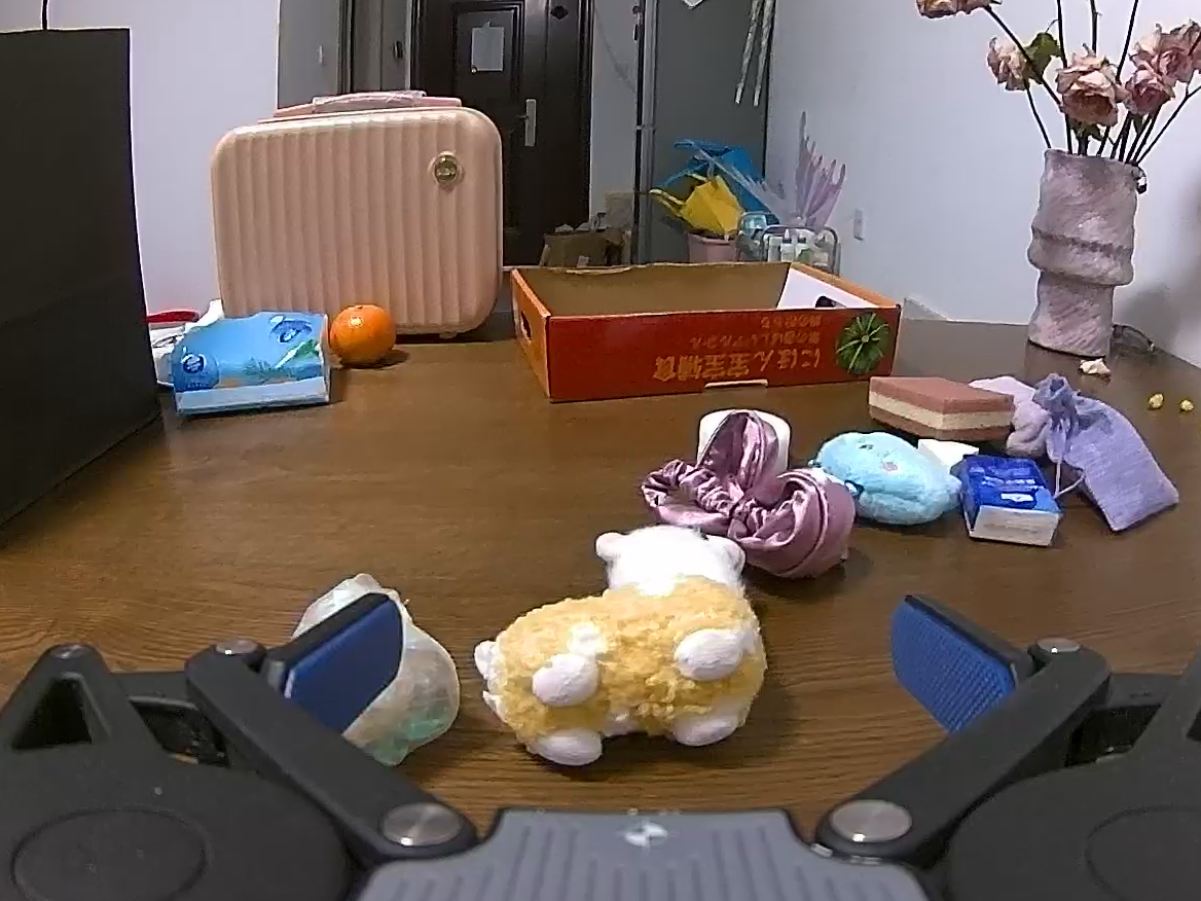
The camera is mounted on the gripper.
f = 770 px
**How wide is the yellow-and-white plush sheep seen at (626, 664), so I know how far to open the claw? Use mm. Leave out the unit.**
105

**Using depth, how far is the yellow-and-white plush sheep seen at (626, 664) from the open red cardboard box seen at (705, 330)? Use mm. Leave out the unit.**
406

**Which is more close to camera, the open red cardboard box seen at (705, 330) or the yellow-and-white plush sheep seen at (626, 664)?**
yellow-and-white plush sheep

